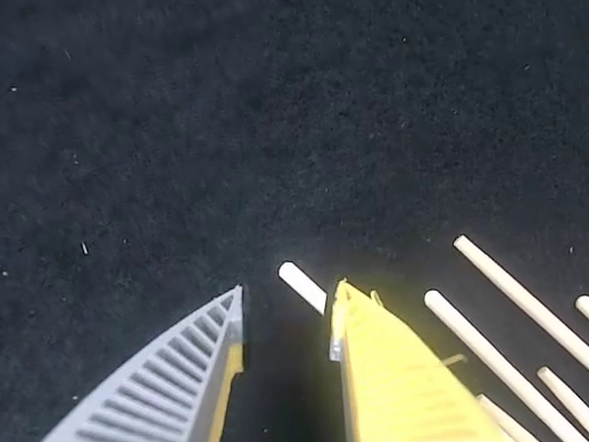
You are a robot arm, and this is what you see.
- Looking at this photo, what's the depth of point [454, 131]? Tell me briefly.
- Close to 18.9 centimetres.
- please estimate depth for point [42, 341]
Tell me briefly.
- The depth is 15.2 centimetres.
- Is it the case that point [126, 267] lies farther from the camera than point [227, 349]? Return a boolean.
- True
